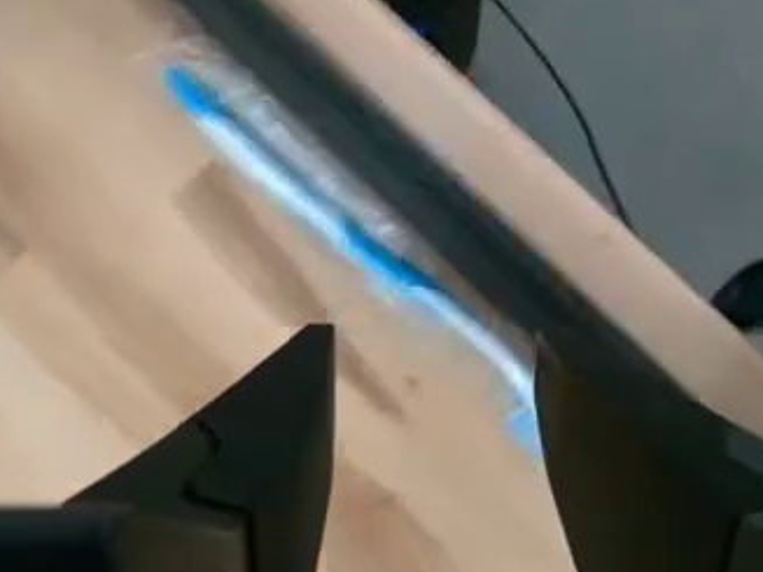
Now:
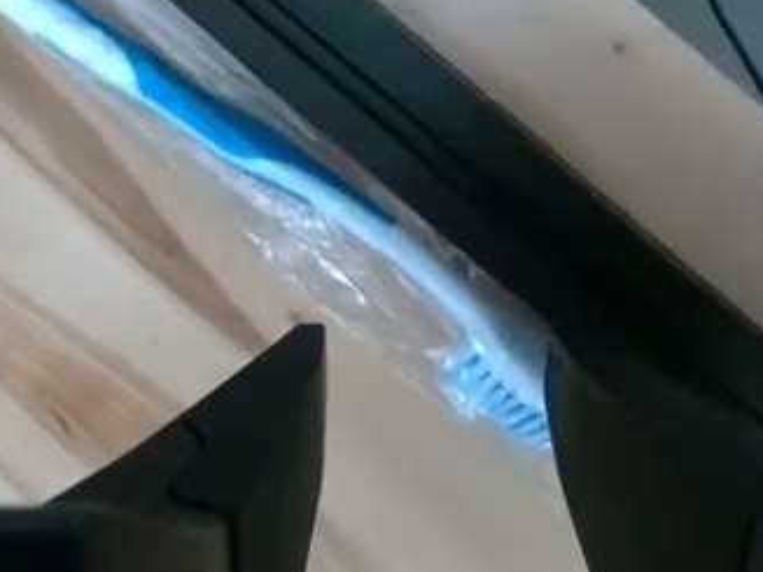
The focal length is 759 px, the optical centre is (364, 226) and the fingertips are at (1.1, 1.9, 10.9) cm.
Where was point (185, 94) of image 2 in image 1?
[369, 246]
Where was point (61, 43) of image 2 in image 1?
[293, 203]
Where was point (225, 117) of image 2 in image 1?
[387, 256]
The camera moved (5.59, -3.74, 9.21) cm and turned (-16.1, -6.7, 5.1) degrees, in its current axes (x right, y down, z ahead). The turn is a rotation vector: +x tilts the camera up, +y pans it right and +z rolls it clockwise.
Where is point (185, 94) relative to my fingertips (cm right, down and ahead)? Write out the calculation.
Match in image 1: (369, 246)
Lens distortion: small
Without the rotation = (369, 246) rotated by (16.1, 6.7, -5.1) degrees = (452, 23)
Shift in x = 452 - 185 = 267 px
Pixels from centre = 452 - 364 = 88 px
Depth = (focal length * move right - pixels from centre * move ahead) / shift = (759 * 5.59 - 88 * 9.21) / 267 = (4242.81 - 810.48) / 267 = 3432.33 / 267 = 12.9 cm
Right of the camera = (x - centre x) * depth / focal length = (185 - 364) * 12.9 / 759 = -3.0 cm
Down from the camera = (y - centre y) * depth / focal length = (94 - 226) * 12.9 / 759 = -2.2 cm
From the fingertips = (right, down, depth) - fingertips = (-3.0, -2.2, 12.9) - (1.1, 1.9, 10.9) = (-4.1, -4.1, 2.0) cm
Between the fingers? no
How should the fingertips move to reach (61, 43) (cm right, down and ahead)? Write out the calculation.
Match in image 1: (293, 203)
Lens distortion: small
Without the rotation = (293, 203) rotated by (16.1, 6.7, -5.1) degrees = (369, -15)
Shift in x = 369 - 61 = 308 px
Pixels from centre = 369 - 364 = 5 px
Depth = (focal length * move right - pixels from centre * move ahead) / shift = (759 * 5.59 - 5 * 9.21) / 308 = (4242.81 - 46.05) / 308 = 4196.76 / 308 = 13.6 cm
Right of the camera = (x - centre x) * depth / focal length = (61 - 364) * 13.6 / 759 = -5.4 cm
Down from the camera = (y - centre y) * depth / focal length = (43 - 226) * 13.6 / 759 = -3.3 cm
From the fingertips = (right, down, depth) - fingertips = (-5.4, -3.3, 13.6) - (1.1, 1.9, 10.9) = (-6.5, -5.2, 2.7) cm
Between the fingers? no
